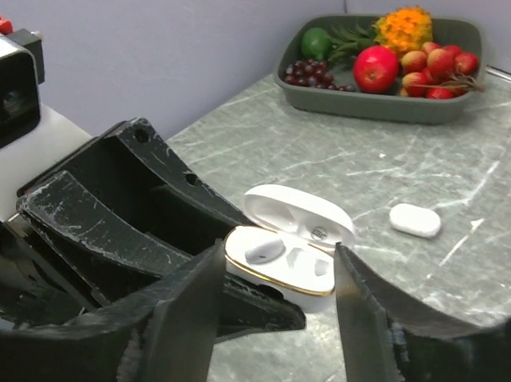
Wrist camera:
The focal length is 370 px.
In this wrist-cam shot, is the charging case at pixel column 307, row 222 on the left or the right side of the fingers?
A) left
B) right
B

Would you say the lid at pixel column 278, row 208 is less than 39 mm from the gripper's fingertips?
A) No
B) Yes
B

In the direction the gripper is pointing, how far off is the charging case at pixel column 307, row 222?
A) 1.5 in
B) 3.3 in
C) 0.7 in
C

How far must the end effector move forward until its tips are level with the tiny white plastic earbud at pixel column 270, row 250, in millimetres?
6 mm

